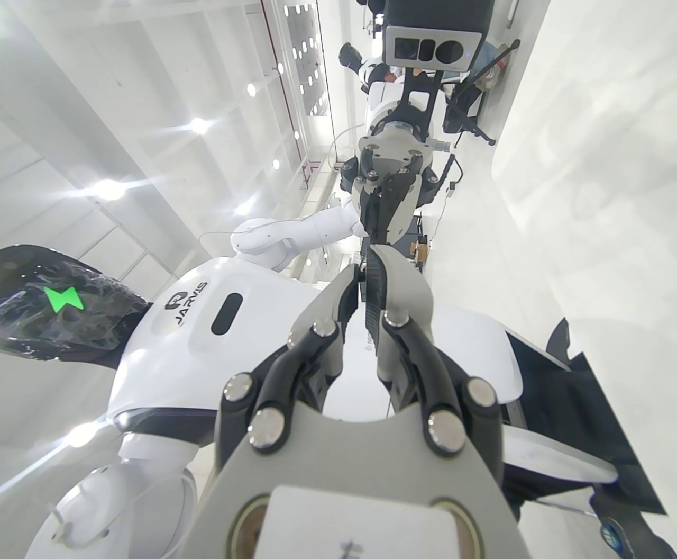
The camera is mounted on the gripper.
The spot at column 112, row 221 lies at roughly 336.0 centimeters from the camera.
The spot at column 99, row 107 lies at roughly 297.4 centimeters from the camera.
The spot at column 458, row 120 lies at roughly 225.6 centimeters from the camera.
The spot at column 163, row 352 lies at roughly 32.0 centimeters from the camera.
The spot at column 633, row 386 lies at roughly 22.2 centimeters from the camera.
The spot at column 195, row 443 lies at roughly 34.9 centimeters from the camera.
